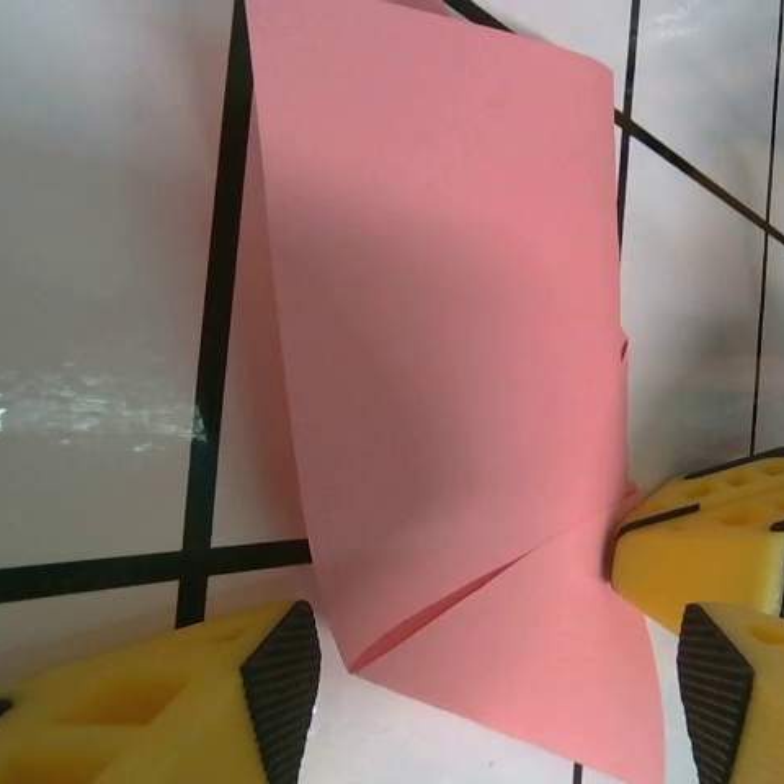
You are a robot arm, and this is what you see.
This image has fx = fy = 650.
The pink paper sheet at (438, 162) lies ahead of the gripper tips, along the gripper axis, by 0.056 m.
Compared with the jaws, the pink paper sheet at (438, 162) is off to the left.
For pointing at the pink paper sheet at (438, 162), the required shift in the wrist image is up.
